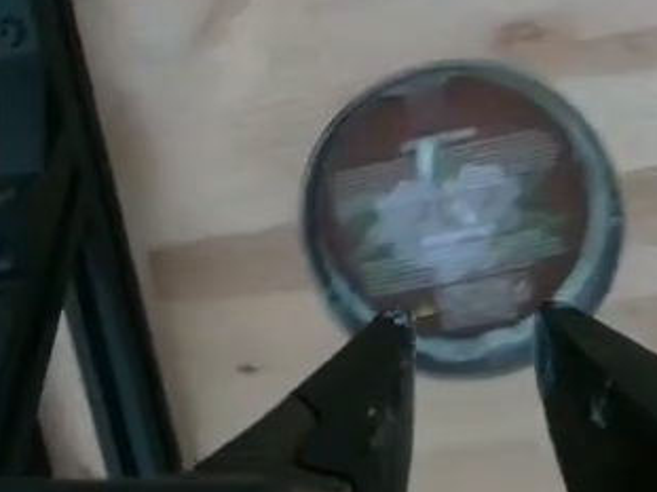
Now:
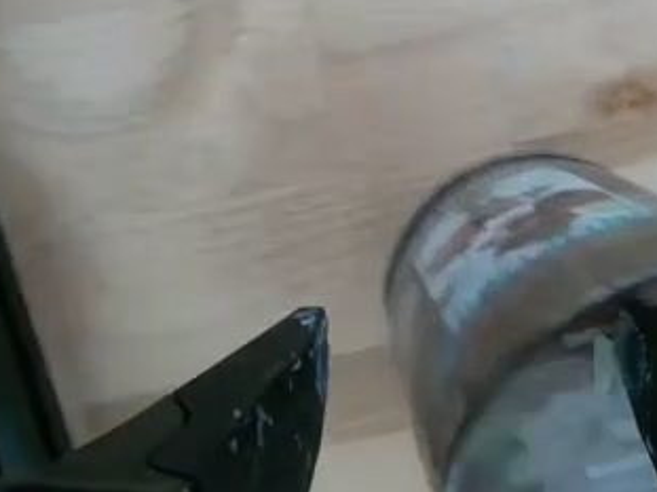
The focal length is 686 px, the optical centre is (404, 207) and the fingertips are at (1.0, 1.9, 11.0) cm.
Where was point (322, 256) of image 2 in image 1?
[311, 144]
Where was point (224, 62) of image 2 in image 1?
[242, 13]
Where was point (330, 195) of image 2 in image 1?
[316, 102]
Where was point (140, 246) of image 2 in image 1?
[188, 133]
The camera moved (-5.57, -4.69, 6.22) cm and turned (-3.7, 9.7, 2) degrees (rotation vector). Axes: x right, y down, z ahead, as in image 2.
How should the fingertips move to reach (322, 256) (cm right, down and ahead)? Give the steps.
Match in image 1: (311, 144)
Lens distortion: small
Corrected for the turn = (311, 144) rotated by (3.7, -9.7, -2) degrees = (184, 101)
Parallax in y = 101 - 256 = -155 px
Pixels from centre = 101 - 207 = -106 px
Depth = (focal length * move down - pixels from centre * move ahead) / parallax = (686 * (-4.69) - (-106) * 6.22) / (-155) = (-3217.34 - (-659.32)) / (-155) = -2558.02 / (-155) = 16.5 cm
Right of the camera = (x - centre x) * depth / focal length = (322 - 404) * 16.5 / 686 = -2.0 cm
Down from the camera = (y - centre y) * depth / focal length = (256 - 207) * 16.5 / 686 = 1.2 cm
Offset = (right, down, depth) - fingertips = (-2.0, 1.2, 16.5) - (1.0, 1.9, 11.0) = (-3.0, -0.7, 5.5) cm
Would closing now pinch that exact spot? no
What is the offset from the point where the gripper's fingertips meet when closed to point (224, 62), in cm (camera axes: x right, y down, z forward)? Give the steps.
Match in image 1: (242, 13)
Lens distortion: small
Corrected for the turn = (242, 13) rotated by (3.7, -9.7, -2) degrees = (100, -41)
Parallax in x = 100 - 224 = -124 px
Pixels from centre = 100 - 404 = -304 px
Depth = (focal length * move right - pixels from centre * move ahead) / parallax = (686 * (-5.57) - (-304) * 6.22) / (-124) = (-3821.02 - (-1890.88)) / (-124) = -1930.14 / (-124) = 15.6 cm
Right of the camera = (x - centre x) * depth / focal length = (224 - 404) * 15.6 / 686 = -4.1 cm
Down from the camera = (y - centre y) * depth / focal length = (62 - 207) * 15.6 / 686 = -3.3 cm
Offset = (right, down, depth) - fingertips = (-4.1, -3.3, 15.6) - (1.0, 1.9, 11.0) = (-5.1, -5.2, 4.6) cm
Would closing now pinch that exact spot? no
